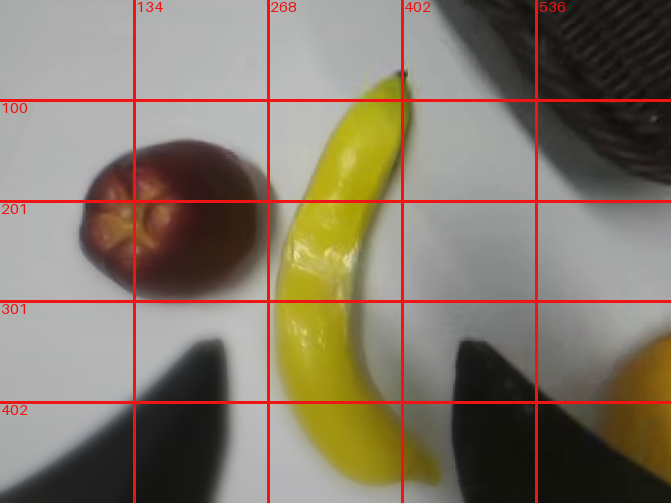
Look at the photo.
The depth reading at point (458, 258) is 276 millimetres.
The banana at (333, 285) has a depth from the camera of 251 millimetres.
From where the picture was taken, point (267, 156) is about 290 millimetres away.
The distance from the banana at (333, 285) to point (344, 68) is 112 millimetres.
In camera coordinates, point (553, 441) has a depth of 84 millimetres.
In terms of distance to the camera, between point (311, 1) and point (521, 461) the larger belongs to point (311, 1).
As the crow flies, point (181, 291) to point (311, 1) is 163 millimetres.
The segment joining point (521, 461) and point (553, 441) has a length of 6 millimetres.
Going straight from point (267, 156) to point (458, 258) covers 101 millimetres.
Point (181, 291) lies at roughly 230 millimetres from the camera.
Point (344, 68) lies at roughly 293 millimetres from the camera.
